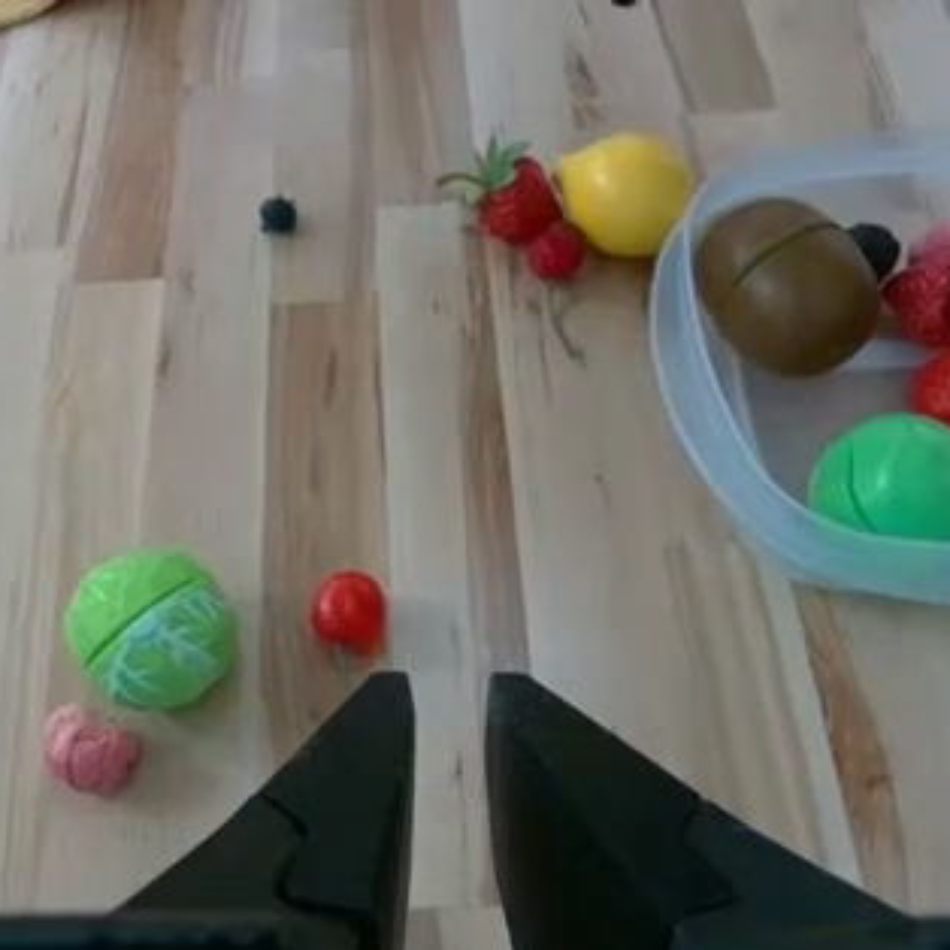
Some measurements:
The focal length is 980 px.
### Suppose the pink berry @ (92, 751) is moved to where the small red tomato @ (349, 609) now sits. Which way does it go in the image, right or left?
Right

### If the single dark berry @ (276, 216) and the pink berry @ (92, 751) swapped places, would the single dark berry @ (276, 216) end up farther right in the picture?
No

